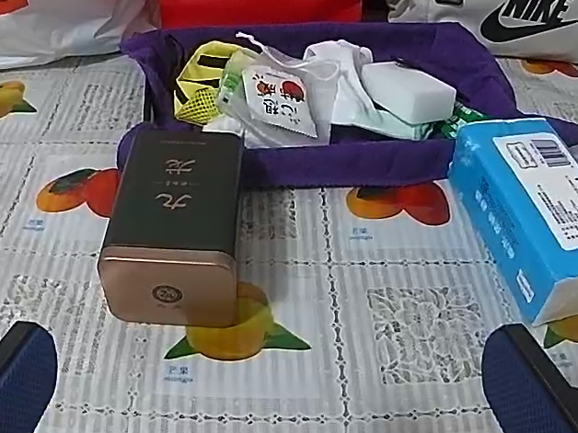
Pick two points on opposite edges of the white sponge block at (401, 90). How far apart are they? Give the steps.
Real size: about 9.2 cm
Endpoints: (360, 70), (450, 114)
Apparent size = sqrt((450 - 360)^2 + (114 - 70)^2) = 100 px
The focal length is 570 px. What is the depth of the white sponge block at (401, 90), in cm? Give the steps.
Depth = focal length * real size / apparent size = 570 * 9.2 / 100 = 52.4 cm
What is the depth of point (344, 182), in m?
0.441
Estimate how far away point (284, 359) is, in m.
0.333
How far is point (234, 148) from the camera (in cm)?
38.6
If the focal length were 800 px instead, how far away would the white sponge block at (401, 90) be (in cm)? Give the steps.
Depth = focal length * real size / apparent size = 800 * 9.2 / 100 = 73.6 cm
